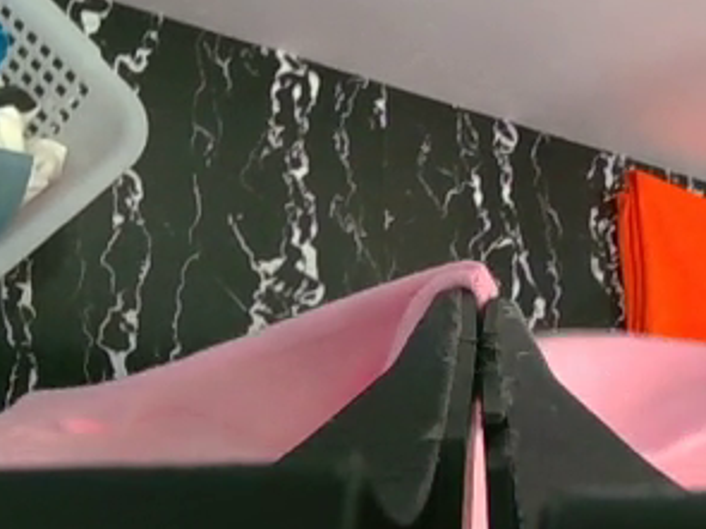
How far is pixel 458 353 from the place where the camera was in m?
0.11

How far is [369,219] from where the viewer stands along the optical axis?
0.76 metres

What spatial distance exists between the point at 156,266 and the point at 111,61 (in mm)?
159

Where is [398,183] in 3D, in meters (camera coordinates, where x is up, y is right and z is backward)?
(0.069, 0.039, -0.786)

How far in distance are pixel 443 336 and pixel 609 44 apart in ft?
2.27

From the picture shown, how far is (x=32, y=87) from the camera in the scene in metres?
0.59

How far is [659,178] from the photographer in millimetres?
952

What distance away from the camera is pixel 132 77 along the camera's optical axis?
705mm

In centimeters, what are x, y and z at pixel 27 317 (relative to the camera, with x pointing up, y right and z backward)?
(-3.1, -19.8, -61.5)

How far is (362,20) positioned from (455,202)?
179mm

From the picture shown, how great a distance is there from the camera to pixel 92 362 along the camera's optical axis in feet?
2.04

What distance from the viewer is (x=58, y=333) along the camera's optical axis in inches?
24.44

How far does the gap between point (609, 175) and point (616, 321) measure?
0.520 ft

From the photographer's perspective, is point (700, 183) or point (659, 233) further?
point (700, 183)

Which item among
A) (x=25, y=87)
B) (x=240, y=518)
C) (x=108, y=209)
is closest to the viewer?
(x=240, y=518)

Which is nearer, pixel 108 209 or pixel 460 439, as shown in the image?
pixel 460 439

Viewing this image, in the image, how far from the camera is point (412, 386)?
10.2cm

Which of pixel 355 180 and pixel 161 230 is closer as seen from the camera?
pixel 161 230

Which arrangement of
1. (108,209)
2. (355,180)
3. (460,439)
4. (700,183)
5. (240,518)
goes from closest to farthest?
(240,518)
(460,439)
(108,209)
(355,180)
(700,183)

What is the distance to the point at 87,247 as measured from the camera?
64.7 cm

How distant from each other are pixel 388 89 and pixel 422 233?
0.14 metres

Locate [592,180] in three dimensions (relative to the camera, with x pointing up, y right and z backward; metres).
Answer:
(0.083, 0.237, -0.902)

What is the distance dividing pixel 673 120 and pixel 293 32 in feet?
1.25
